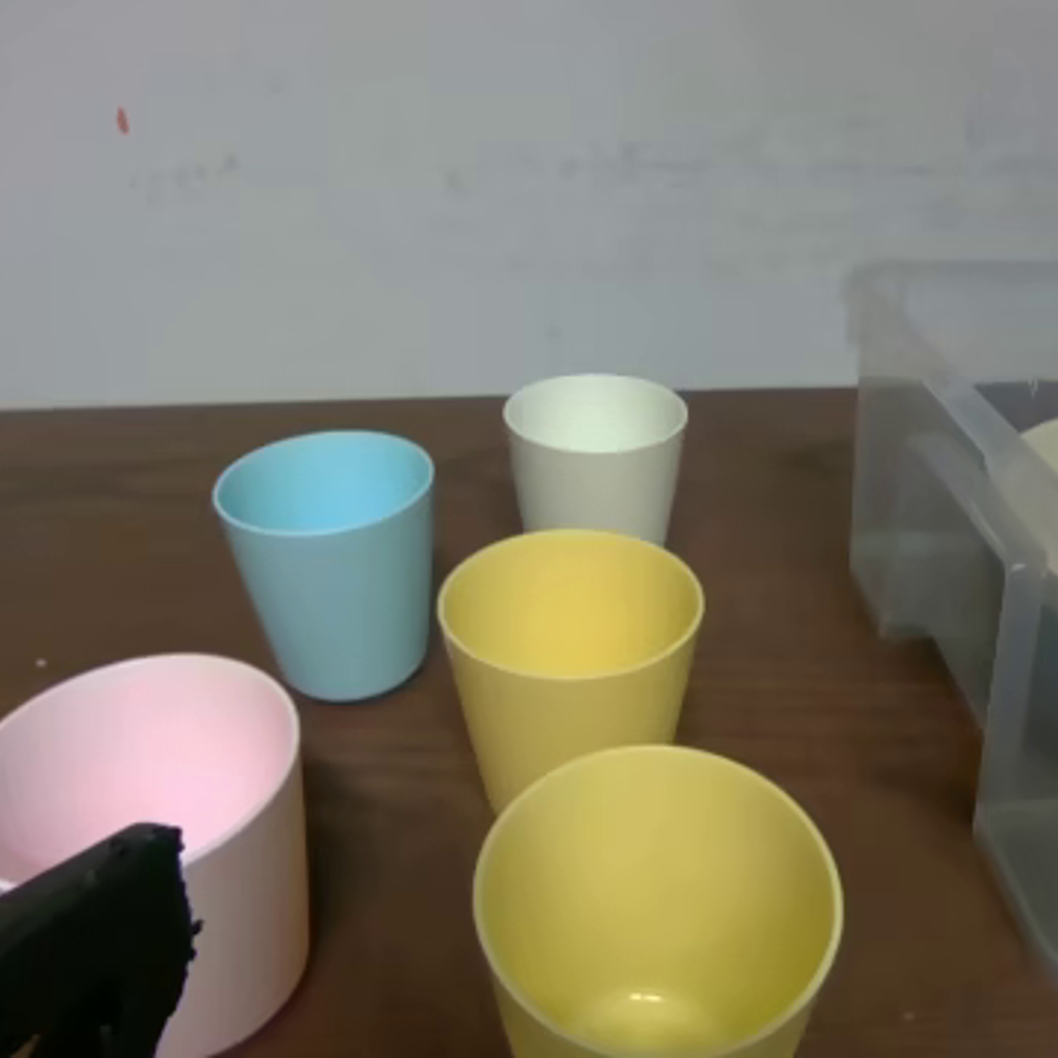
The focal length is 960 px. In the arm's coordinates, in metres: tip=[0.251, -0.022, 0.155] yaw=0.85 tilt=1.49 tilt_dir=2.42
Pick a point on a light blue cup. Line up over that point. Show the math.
Light blue cup: at (327, 498)
Where the gripper would land: below the image
Gap right in the image ~ -0.108 m
Gap up in the image ~ 0.255 m
Image right, in the arm's axes = (cos(yaw), sin(yaw)) = (cos(0.85), sin(0.85)) = (0.660, 0.751)
Image up, in the arm's axes = (-sin(yaw), cos(yaw)) = (-0.751, 0.660)
Move = gap right * image right + gap up * image up = -0.108 * (0.660, 0.751) + 0.255 * (-0.751, 0.660) = (-0.263, 0.087) m
Target = tip + move = (0.251, -0.022) + (-0.263, 0.087) = (-0.012, 0.065) m
Length of the move = sqrt((-0.263)**2 + 0.087**2) = 0.277 m
Lined up before the move (within 0.02 m)? 0.277 >= 0.02, so no
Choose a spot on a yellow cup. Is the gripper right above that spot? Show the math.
Yellow cup: at (568, 606)
Where the gripper would land: below the image
Gap right in the image ~ -0.014 m
Gap up in the image ~ 0.196 m
Image right, in the arm's axes = (cos(yaw), sin(yaw)) = (cos(0.85), sin(0.85)) = (0.660, 0.751)
Image up, in the arm's axes = (-sin(yaw), cos(yaw)) = (-0.751, 0.660)
Move = gap right * image right + gap up * image up = -0.014 * (0.660, 0.751) + 0.196 * (-0.751, 0.660) = (-0.156, 0.119) m
Target = tip + move = (0.251, -0.022) + (-0.156, 0.119) = (0.095, 0.097) m
Length of the move = sqrt((-0.156)**2 + 0.119**2) = 0.196 m
Lined up (within 0.02 m)? 0.196 >= 0.02, so no
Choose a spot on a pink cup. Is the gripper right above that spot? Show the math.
Pink cup: at (157, 739)
Where the gripper would land: below the image
Gap right in the image ~ -0.122 m
Gap up in the image ~ 0.128 m
Image right, in the arm's axes = (cos(yaw), sin(yaw)) = (cos(0.85), sin(0.85)) = (0.660, 0.751)
Image up, in the arm's axes = (-sin(yaw), cos(yaw)) = (-0.751, 0.660)
Move = gap right * image right + gap up * image up = -0.122 * (0.660, 0.751) + 0.128 * (-0.751, 0.660) = (-0.177, -0.007) m
Target = tip + move = (0.251, -0.022) + (-0.177, -0.007) = (0.074, -0.029) m
Length of the move = sqrt((-0.177)**2 + (-0.007)**2) = 0.177 m
Lined up (within 0.02 m)? 0.177 >= 0.02, so no
